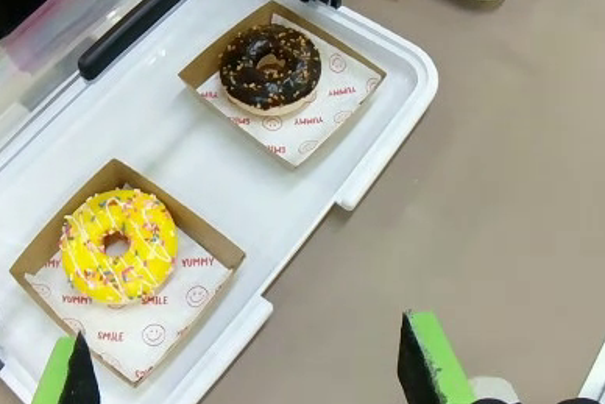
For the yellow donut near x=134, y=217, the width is 9.1 cm.
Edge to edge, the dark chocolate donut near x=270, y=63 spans 9.4 cm.
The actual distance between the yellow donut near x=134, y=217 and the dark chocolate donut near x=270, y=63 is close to 18.7 cm.
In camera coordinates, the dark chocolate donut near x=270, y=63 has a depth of 50.5 cm.
